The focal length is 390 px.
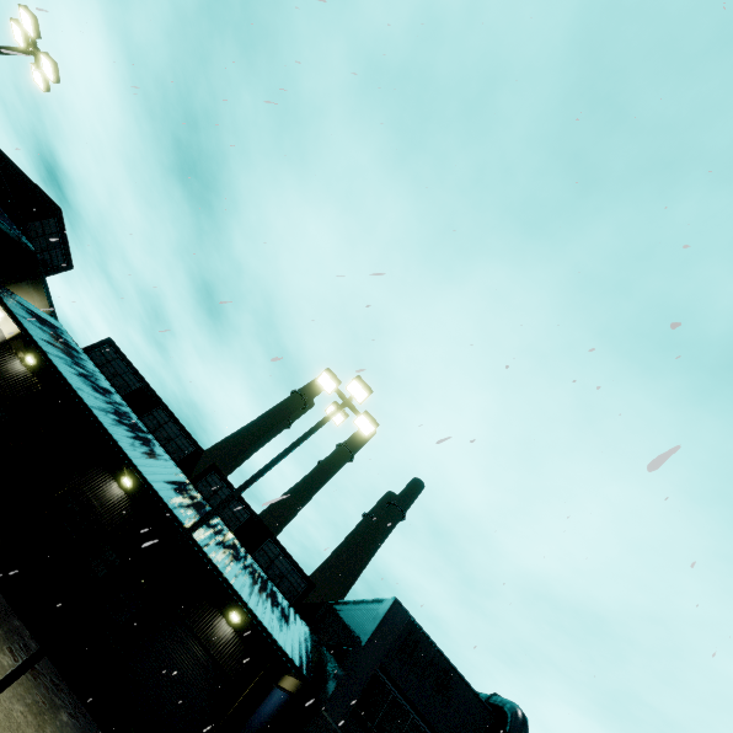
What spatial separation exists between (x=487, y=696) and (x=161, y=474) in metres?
19.2

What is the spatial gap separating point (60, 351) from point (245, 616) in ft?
56.3

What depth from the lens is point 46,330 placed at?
20413 millimetres

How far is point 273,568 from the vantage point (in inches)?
1009

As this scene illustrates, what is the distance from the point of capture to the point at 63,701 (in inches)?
444

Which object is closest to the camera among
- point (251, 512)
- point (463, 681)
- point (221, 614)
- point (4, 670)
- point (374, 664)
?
point (4, 670)

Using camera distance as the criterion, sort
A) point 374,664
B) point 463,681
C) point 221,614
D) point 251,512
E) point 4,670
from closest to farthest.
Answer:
1. point 4,670
2. point 374,664
3. point 463,681
4. point 221,614
5. point 251,512

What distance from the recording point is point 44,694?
1038cm

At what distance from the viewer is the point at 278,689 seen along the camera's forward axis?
19304 mm

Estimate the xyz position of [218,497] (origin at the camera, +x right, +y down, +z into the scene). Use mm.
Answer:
(-10180, 8967, 26269)

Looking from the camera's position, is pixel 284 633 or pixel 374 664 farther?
pixel 284 633

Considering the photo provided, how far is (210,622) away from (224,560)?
526 centimetres

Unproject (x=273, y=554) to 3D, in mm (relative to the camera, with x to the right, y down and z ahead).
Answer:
(-6366, 12696, 26055)

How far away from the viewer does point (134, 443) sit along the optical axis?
63.1ft

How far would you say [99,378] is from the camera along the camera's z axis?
2263 centimetres

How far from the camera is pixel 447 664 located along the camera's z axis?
17453mm

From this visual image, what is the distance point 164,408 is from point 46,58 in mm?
19766

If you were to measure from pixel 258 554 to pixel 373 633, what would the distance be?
38.9ft

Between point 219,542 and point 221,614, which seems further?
point 221,614

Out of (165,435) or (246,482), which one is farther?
(165,435)

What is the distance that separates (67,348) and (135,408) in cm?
659

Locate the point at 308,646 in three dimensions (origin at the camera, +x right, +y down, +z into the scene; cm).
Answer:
(-302, 1412, 1941)

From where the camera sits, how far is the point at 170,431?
27003 millimetres
